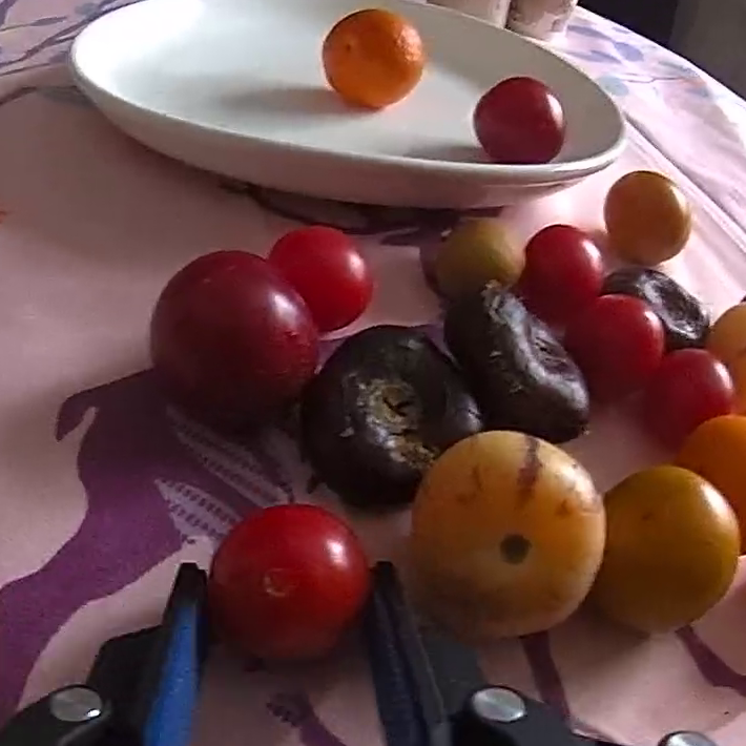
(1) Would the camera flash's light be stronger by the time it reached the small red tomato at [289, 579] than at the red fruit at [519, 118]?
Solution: Yes.
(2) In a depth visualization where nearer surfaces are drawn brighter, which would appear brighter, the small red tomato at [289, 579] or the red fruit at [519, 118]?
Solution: The small red tomato.
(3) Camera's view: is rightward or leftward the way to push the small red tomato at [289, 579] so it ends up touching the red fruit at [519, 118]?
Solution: Rightward.
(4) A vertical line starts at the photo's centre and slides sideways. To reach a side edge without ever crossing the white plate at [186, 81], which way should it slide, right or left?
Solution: Right.
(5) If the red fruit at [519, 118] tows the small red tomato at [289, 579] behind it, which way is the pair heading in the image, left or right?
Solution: Right.
